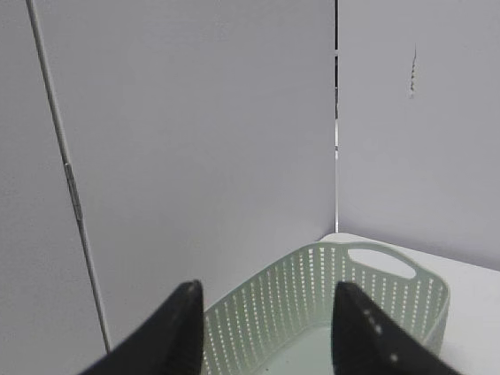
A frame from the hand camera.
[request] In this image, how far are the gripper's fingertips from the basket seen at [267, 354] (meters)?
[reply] Right now, the basket seen at [267, 354] is 0.381 m from the gripper tips.
